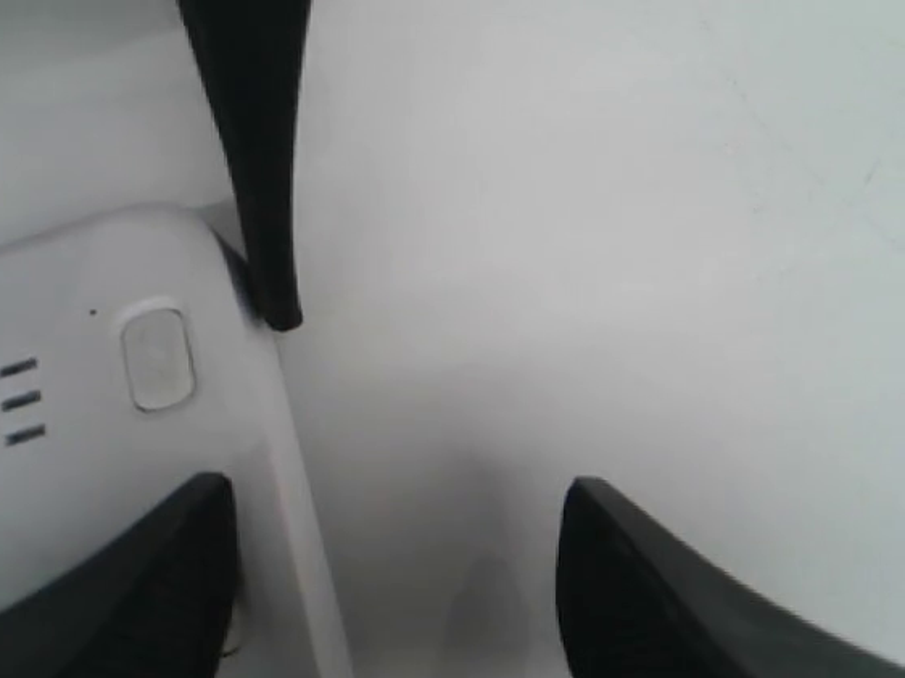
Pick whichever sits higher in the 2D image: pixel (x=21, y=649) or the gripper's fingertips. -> The gripper's fingertips
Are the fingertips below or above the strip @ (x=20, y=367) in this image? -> Below
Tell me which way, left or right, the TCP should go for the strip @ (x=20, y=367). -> left
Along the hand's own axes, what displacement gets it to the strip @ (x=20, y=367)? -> Left: 0.063 m / up: 0.024 m / forward: 0.025 m
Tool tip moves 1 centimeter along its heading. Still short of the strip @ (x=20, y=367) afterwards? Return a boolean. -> True
